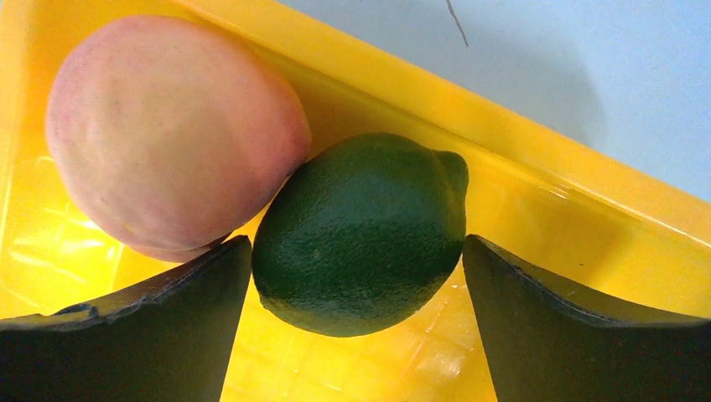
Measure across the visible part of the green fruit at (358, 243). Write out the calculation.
Physical size ≈ 7.6 cm
Edges: (329, 335), (393, 134)
Size in the image = √((393 - 329)² + (335 - 134)²) = 211 px
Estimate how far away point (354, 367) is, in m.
0.191
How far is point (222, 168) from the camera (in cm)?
9.9
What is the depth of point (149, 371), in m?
0.077
